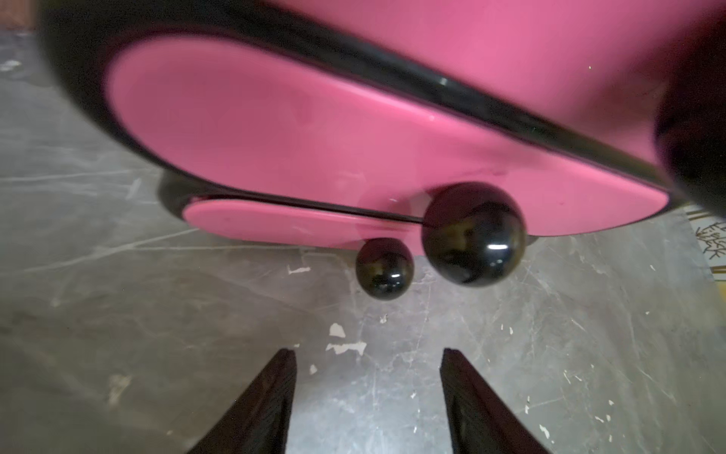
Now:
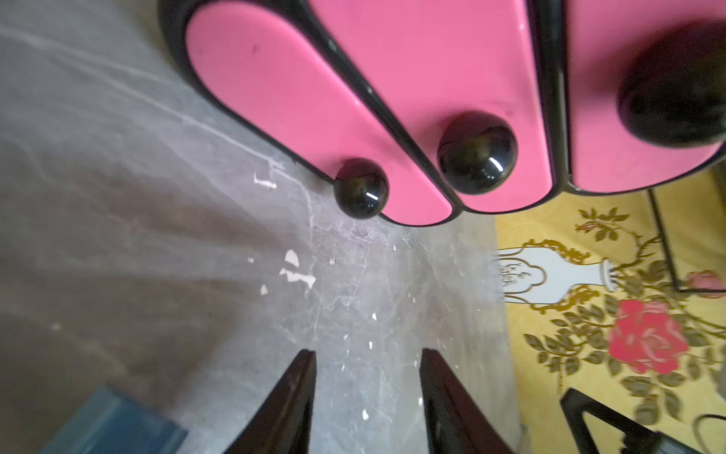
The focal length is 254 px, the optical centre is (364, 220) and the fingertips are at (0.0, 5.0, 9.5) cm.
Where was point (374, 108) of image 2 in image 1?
[353, 212]
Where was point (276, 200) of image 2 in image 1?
[312, 281]
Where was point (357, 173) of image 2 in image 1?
[372, 258]
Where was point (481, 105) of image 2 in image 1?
[457, 177]
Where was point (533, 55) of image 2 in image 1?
[476, 126]
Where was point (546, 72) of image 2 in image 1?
[515, 130]
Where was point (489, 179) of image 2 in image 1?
[494, 265]
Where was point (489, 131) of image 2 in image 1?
[467, 212]
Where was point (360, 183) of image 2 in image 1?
[375, 267]
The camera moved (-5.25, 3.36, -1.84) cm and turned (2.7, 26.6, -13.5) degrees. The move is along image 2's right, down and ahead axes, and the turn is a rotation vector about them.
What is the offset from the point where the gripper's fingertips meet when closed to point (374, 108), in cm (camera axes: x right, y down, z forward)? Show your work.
In image 1: (353, 212)
Lens distortion: small
With the camera's turn undone = (353, 212) rotated by (-2.7, -26.6, 13.5) degrees = (225, 206)
Disparity in x = 225 - 374 = -149 px
Pixels from centre = 225 - 364 = -139 px
Depth = (focal length * move right - pixels from centre * move ahead) / disparity = (254 * (-5.25) - (-139) * (-1.84)) / (-149) = (-1333.5 - 255.76) / (-149) = -1589.26 / (-149) = 10.7 cm
Right of the camera ≈ 0.4 cm
Down from the camera ≈ -4.4 cm
From the fingertips = (right, down, depth) - fingertips = (0.4, -4.4, 10.7) - (0.0, 5.0, 9.5) = (0.4, -9.4, 1.2) cm
Between the fingers? no
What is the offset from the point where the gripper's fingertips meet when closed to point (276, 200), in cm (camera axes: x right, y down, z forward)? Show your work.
In image 1: (312, 281)
Lens distortion: small
With the camera's turn undone = (312, 281) rotated by (-2.7, -26.6, 13.5) degrees = (143, 278)
Disparity in x = 143 - 276 = -133 px
Pixels from centre = 143 - 364 = -221 px
Depth = (focal length * move right - pixels from centre * move ahead) / disparity = (254 * (-5.25) - (-221) * (-1.84)) / (-133) = (-1333.5 - 406.64) / (-133) = -1740.14 / (-133) = 13.1 cm
Right of the camera = (x - centre x) * depth / focal length = (276 - 364) * 13.1 / 254 = -4.5 cm
Down from the camera = (y - centre y) * depth / focal length = (200 - 220) * 13.1 / 254 = -1.0 cm
From the fingertips = (right, down, depth) - fingertips = (-4.5, -1.0, 13.1) - (0.0, 5.0, 9.5) = (-4.5, -6.0, 3.6) cm
Between the fingers? no
